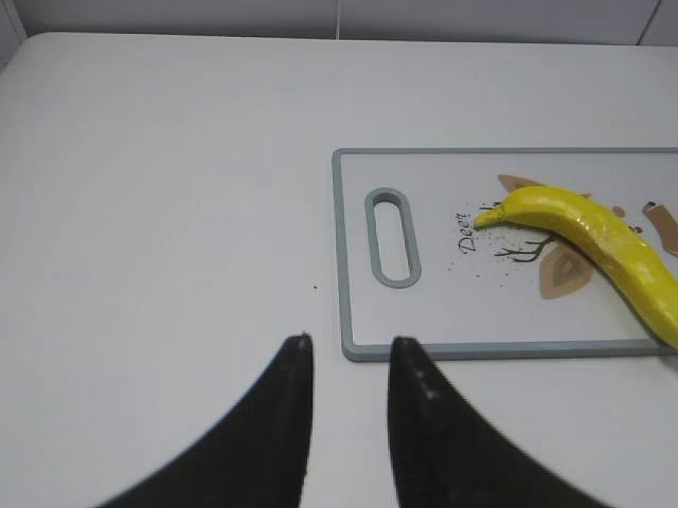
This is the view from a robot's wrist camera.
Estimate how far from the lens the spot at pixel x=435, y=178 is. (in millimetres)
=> About 497 millimetres
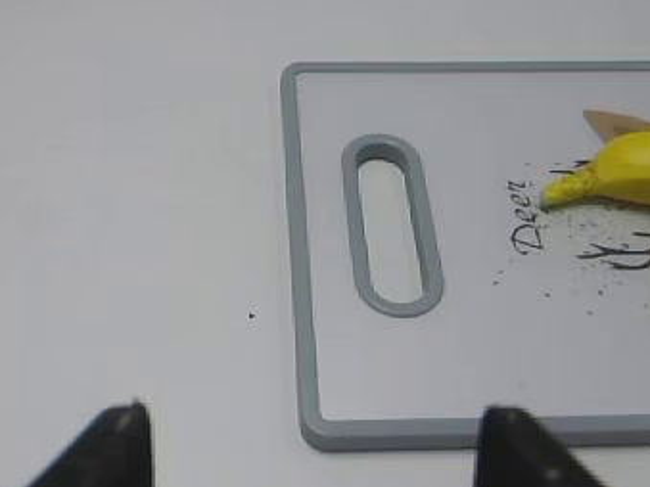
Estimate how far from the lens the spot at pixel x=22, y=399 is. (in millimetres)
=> About 386 millimetres
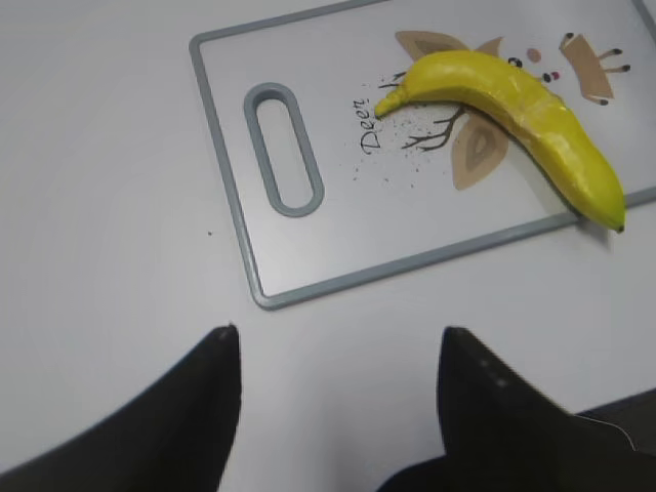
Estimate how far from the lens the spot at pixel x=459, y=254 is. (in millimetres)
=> About 351 millimetres
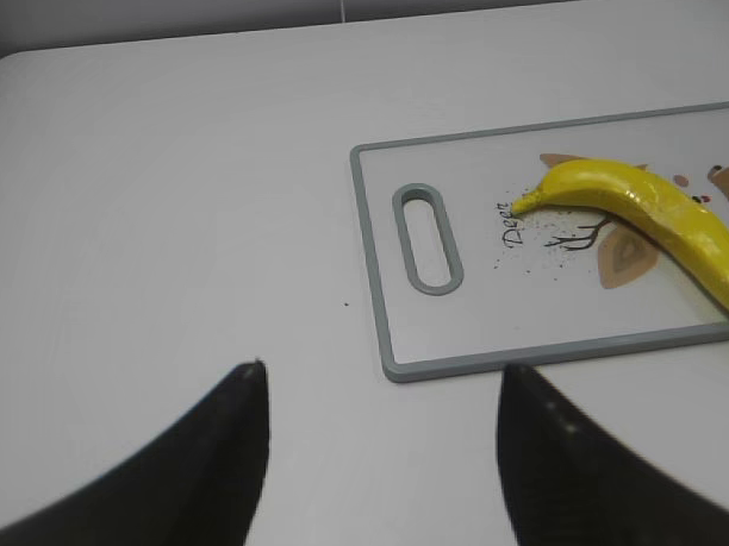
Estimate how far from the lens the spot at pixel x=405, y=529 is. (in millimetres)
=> About 324 millimetres
